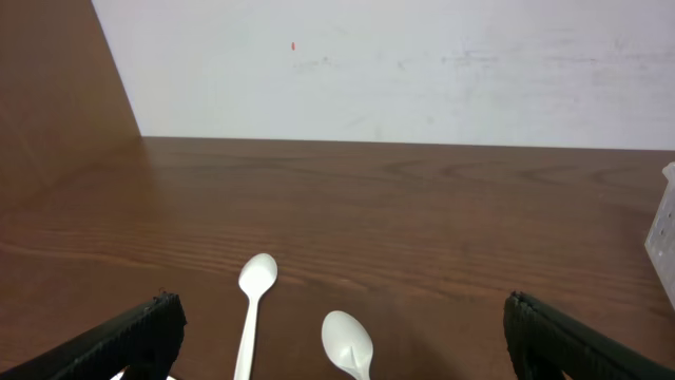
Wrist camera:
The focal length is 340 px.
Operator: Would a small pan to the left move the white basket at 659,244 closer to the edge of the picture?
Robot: yes
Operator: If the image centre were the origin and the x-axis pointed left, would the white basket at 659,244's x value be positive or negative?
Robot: negative
